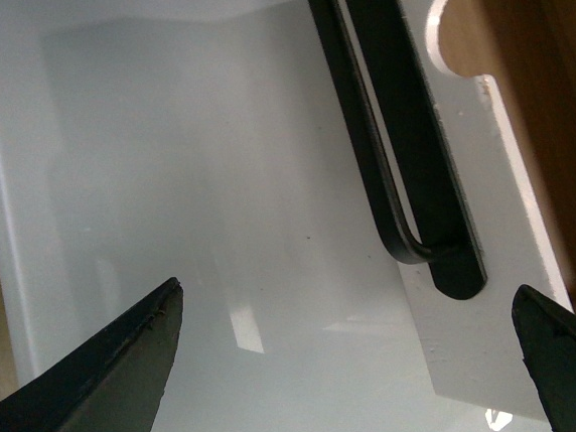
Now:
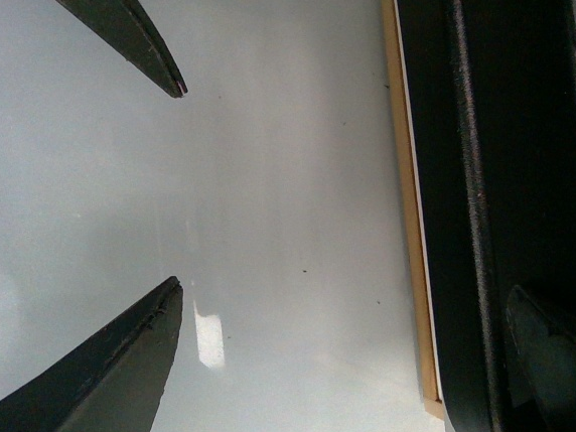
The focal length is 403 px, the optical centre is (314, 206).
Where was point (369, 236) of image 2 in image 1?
[354, 207]
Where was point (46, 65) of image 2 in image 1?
[114, 118]
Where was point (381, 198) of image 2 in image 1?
[358, 179]
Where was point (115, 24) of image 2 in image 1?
moved
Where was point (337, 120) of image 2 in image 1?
[315, 126]
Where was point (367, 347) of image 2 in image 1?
[367, 291]
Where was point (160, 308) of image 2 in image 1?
on the gripper
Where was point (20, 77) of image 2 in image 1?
[99, 127]
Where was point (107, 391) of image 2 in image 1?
on the gripper
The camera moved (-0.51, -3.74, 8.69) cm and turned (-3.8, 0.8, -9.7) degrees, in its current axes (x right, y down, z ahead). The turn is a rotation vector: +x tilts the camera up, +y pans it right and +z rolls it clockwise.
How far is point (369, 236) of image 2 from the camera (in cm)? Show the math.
Match in image 1: (354, 207)
Lens distortion: small
With the camera's turn undone = (354, 207) rotated by (3.8, -0.8, 9.7) degrees = (350, 187)
Parallax in y = 187 - 236 = -49 px
Pixels from centre = 187 - 206 = -19 px
Depth = (focal length × move down - pixels from centre × move ahead) / parallax = (403 × (-3.74) - (-19) × 8.69) / (-49) = (-1507.22 - (-165.11)) / (-49) = -1342.11 / (-49) = 27.4 cm
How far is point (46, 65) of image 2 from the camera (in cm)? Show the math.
Match in image 1: (114, 118)
Lens distortion: small
With the camera's turn undone = (114, 118) rotated by (3.8, -0.8, 9.7) degrees = (123, 55)
Parallax in x = 123 - 46 = 77 px
Pixels from centre = 123 - 314 = -191 px
Depth = (focal length × move right - pixels from centre × move ahead) / parallax = (403 × (-0.51) - (-191) × 8.69) / 77 = (-205.53 - (-1659.79)) / 77 = 1454.26 / 77 = 18.9 cm
